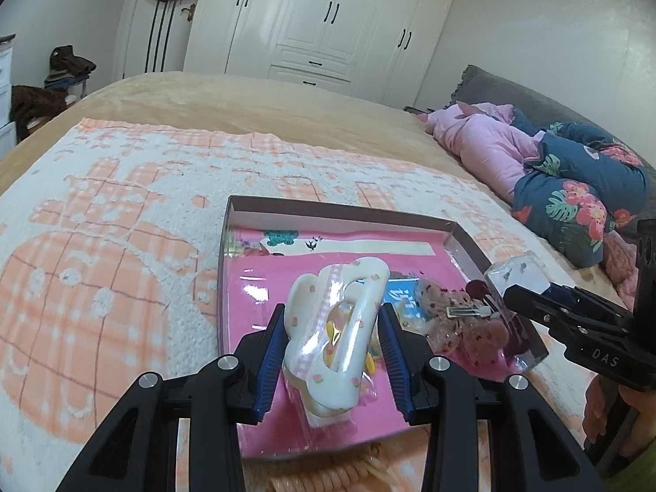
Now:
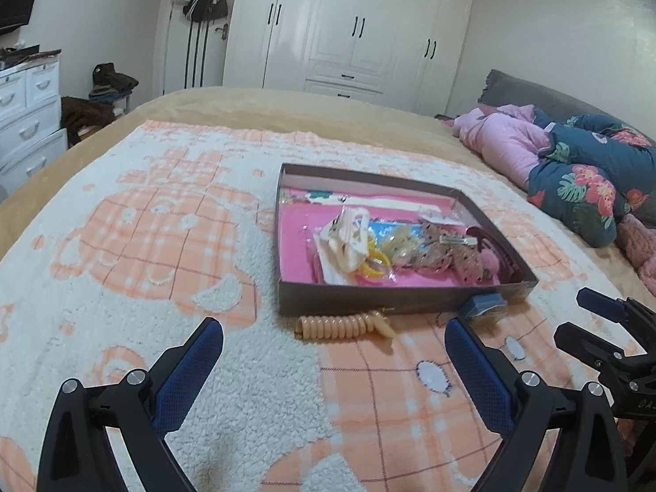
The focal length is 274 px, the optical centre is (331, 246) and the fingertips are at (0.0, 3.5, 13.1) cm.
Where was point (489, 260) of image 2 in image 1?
[502, 335]
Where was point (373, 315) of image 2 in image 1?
[367, 461]
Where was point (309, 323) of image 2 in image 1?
[284, 487]
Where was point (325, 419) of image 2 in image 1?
out of view
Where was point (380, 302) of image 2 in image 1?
[375, 442]
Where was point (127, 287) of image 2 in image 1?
[46, 418]
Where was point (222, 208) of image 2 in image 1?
[148, 272]
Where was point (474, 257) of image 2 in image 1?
[488, 334]
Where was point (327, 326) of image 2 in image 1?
[308, 485]
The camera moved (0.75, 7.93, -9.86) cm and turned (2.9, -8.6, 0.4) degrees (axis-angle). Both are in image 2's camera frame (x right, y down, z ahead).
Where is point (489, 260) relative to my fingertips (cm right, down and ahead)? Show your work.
Match in image 1: (502, 335)
Lens distortion: too large to triangulate
Depth by eye ≈ 28.5 cm
Right of the camera ≈ 18.6 cm
Down from the camera ≈ 1.7 cm
From the fingertips = (right, down, depth) - fingertips = (18.6, 1.7, 28.5) - (0.0, 3.5, 13.1) = (18.6, -1.8, 15.4) cm
If I closed now, would that point be between the fingertips? no
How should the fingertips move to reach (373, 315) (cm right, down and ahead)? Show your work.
Match in image 1: (367, 461)
Lens distortion: too large to triangulate
Depth by eye ≈ 21.2 cm
Right of the camera ≈ 3.3 cm
Down from the camera ≈ 5.6 cm
From the fingertips = (right, down, depth) - fingertips = (3.3, 5.6, 21.2) - (0.0, 3.5, 13.1) = (3.3, 2.1, 8.1) cm
If I closed now, would that point be between the fingertips? no
